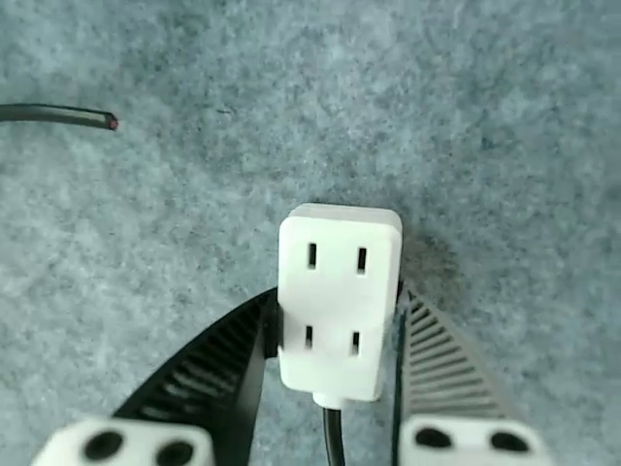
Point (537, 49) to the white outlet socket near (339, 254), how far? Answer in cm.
6 cm
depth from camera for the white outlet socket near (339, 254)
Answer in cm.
11 cm
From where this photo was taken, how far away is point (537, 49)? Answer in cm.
10 cm
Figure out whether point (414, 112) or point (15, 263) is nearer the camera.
point (414, 112)
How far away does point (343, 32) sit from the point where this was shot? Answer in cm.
10 cm
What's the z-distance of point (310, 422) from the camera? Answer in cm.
14 cm
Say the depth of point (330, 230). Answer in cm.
11 cm
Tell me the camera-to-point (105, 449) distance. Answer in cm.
7 cm
